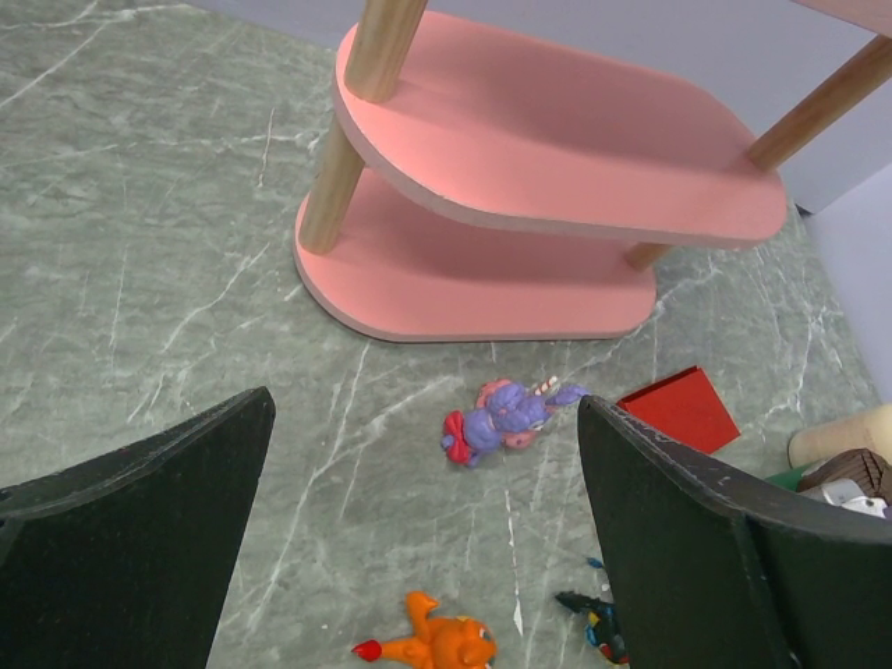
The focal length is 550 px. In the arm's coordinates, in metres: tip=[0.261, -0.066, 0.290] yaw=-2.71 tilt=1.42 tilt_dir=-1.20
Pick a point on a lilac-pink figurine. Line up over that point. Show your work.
Lilac-pink figurine: pixel (509, 414)
Where the gripper would land: (275, 551)
Error right in the picture ≈ 0.162 m
Error up in the picture ≈ 0.112 m
Picture right, in the arm's axes = (cos(yaw), sin(yaw)) = (cos(-2.71), sin(-2.71)) = (-0.908, -0.418)
Picture up, in the arm's axes = (-sin(yaw), cos(yaw)) = (0.418, -0.908)
Move = error right × picture right + error up × picture up = 0.162 × (-0.908, -0.418) + 0.112 × (0.418, -0.908) = (-0.100, -0.169) m
Target = tip + move = (0.261, -0.066) + (-0.100, -0.169) = (0.161, -0.235) m
Distance to move = √((-0.100)² + (-0.169)²) = 0.196 m
Lined up before the move (within 0.02 m)? 0.196 ≥ 0.02, so no
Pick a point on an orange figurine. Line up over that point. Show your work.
Orange figurine: pixel (443, 641)
Where the gripper would land: (275, 551)
Error right in the picture ≈ 0.108 m
Error up in the picture ≈ -0.053 m
Picture right, in the arm's axes = (cos(yaw), sin(yaw)) = (cos(-2.71), sin(-2.71)) = (-0.908, -0.418)
Picture up, in the arm's axes = (-sin(yaw), cos(yaw)) = (0.418, -0.908)
Move = error right × picture right + error up × picture up = 0.108 × (-0.908, -0.418) + (-0.053) × (0.418, -0.908) = (-0.120, 0.003) m
Target = tip + move = (0.261, -0.066) + (-0.120, 0.003) = (0.141, -0.063) m
Distance to move = √((-0.120)² + 0.003²) = 0.120 m
Lined up before the move (within 0.02 m)? 0.120 ≥ 0.02, so no
